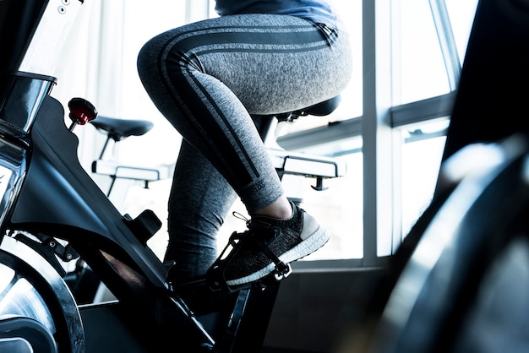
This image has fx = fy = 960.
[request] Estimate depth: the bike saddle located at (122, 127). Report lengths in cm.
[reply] 341 centimeters
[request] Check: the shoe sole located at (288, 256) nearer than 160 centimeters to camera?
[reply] no
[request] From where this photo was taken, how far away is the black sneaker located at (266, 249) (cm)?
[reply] 220 centimeters
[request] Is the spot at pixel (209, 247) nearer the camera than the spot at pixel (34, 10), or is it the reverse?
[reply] the spot at pixel (34, 10)
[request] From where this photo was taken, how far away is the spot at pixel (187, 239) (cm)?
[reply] 247 centimeters
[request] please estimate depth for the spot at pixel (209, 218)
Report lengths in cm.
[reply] 249 centimeters
